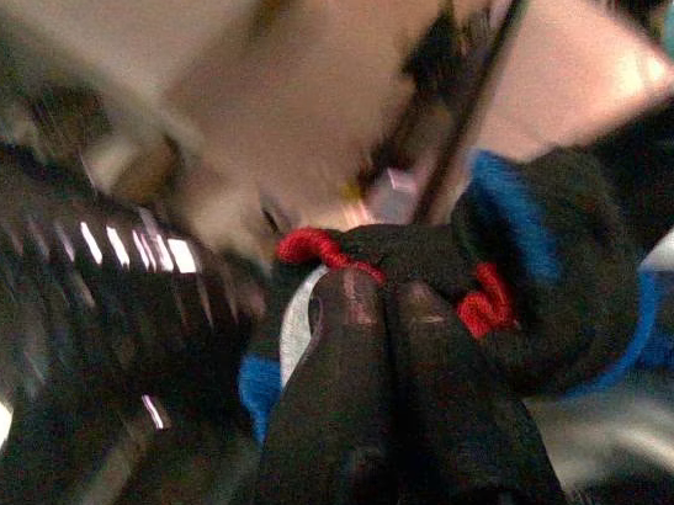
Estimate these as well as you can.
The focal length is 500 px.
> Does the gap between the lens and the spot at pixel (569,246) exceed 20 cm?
no
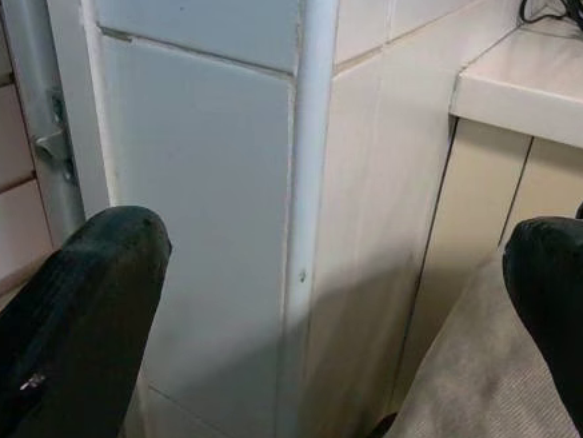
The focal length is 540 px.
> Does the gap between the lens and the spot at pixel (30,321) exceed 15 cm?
no
